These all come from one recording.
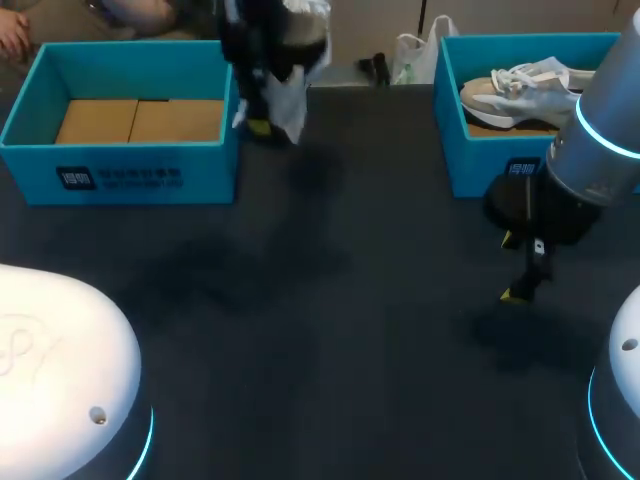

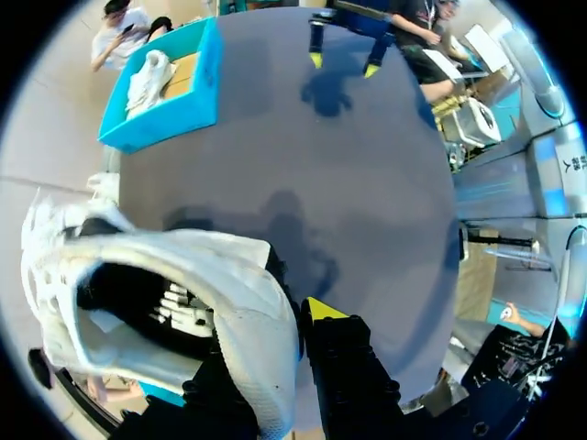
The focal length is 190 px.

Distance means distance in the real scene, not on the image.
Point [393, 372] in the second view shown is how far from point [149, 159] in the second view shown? Approx. 37.0 inches.
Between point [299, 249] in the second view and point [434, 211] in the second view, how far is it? Approx. 14.7 inches.
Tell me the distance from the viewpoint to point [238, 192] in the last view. Approx. 15.8 inches.
